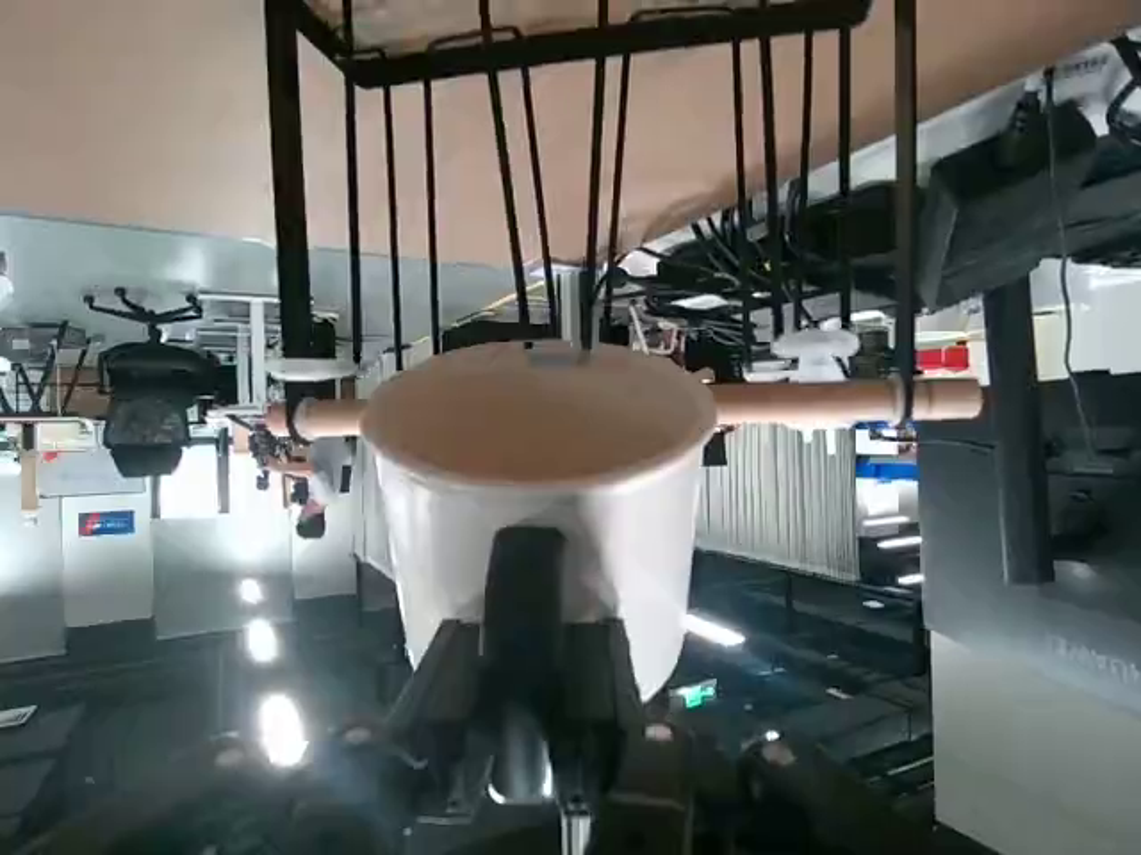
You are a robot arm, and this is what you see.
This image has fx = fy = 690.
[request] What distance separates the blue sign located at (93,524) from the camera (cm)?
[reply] 649.0 centimeters, roughly.
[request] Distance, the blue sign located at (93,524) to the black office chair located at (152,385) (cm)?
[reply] Around 281.2 centimeters, point to point.
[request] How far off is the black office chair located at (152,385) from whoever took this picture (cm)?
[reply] Looks like 461.4 centimeters.
